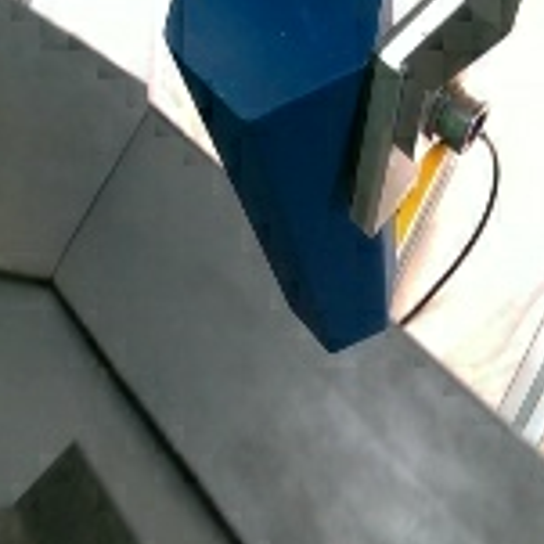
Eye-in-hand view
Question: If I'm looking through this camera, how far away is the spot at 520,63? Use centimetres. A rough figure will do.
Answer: The spot at 520,63 sits about 57 cm away.

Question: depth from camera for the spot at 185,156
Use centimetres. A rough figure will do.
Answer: I'd estimate 62 cm.

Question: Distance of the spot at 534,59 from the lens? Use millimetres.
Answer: It's roughly 559 mm from the lens.

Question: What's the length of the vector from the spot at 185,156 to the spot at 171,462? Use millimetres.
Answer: Somewhere around 273 mm.

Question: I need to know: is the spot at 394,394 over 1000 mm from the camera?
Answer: No

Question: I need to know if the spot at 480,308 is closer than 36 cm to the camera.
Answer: No

